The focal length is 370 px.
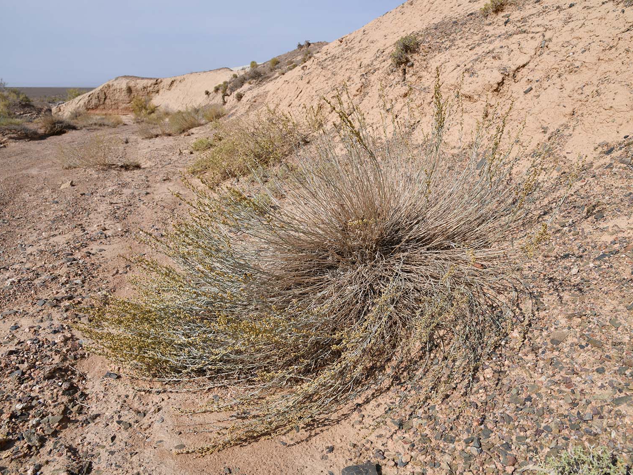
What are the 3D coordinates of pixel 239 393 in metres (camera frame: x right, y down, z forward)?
(-0.47, 0.96, 2.29)

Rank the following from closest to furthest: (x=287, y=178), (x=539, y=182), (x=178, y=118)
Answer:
(x=539, y=182)
(x=287, y=178)
(x=178, y=118)

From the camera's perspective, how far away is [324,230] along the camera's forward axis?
2710mm

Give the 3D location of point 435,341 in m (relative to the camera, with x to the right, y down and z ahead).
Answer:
(0.72, 0.63, 2.24)

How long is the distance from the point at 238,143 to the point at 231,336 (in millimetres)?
2871

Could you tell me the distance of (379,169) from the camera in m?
2.81

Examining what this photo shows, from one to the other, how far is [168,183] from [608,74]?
628 centimetres

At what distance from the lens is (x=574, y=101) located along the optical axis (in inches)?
139

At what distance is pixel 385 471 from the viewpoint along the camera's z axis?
1.77 m

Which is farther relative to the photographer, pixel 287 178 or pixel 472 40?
pixel 472 40

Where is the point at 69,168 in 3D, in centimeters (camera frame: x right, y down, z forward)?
(-528, -148, 806)

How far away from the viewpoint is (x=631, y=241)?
216 centimetres

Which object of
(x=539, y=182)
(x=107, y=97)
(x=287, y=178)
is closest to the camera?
(x=539, y=182)

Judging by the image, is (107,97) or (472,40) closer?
(472,40)

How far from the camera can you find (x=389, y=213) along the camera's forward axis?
2.74m

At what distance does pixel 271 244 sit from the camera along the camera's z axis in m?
2.82

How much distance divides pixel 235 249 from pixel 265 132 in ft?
14.2

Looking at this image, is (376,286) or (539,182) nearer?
(376,286)

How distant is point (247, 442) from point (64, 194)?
5.98 meters

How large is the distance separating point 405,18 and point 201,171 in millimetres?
5124

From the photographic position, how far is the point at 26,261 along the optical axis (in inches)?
158

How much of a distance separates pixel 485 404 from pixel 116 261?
3.73 meters

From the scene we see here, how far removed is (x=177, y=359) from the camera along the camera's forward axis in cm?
239
